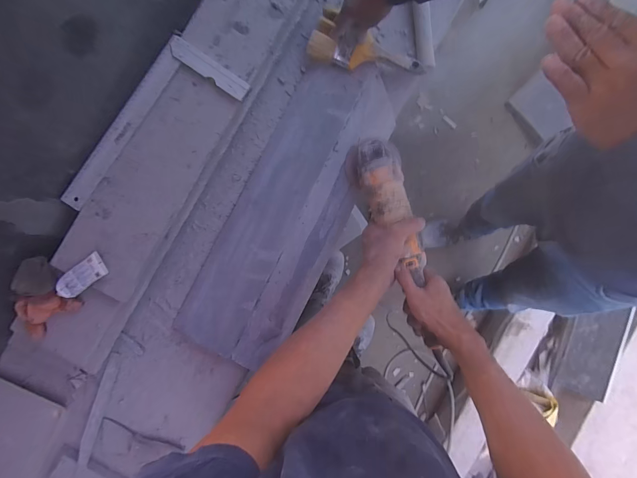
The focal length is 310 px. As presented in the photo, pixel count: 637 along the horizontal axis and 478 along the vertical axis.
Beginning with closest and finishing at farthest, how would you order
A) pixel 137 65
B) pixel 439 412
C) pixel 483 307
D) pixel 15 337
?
pixel 137 65 → pixel 15 337 → pixel 483 307 → pixel 439 412

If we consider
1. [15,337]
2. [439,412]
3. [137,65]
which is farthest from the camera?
[439,412]

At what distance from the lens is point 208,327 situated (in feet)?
1.981

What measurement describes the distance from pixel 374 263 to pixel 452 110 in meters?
1.265

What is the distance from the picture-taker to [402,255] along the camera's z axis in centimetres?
48.9

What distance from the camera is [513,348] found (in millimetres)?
1188

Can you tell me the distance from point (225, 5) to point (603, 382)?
1714 mm

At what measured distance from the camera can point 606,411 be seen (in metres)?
1.190

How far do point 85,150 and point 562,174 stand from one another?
0.819 metres

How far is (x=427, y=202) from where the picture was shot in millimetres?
1436

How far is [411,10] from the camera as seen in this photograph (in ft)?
2.046

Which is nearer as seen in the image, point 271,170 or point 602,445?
point 271,170

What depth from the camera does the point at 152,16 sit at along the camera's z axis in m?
0.511

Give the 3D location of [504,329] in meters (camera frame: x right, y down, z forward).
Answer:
(0.710, 0.347, 1.185)

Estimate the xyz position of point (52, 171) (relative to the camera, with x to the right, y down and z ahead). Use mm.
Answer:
(-452, -115, 525)

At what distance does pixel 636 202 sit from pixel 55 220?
85.4 centimetres

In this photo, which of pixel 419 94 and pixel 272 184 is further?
pixel 419 94

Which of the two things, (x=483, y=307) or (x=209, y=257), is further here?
(x=483, y=307)

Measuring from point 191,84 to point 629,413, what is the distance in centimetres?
184.9

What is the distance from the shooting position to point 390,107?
2.039 feet

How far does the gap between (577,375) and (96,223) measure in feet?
5.582

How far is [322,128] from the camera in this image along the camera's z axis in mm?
629

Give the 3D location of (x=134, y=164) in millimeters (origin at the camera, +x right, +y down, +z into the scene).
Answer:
(-329, -135, 555)
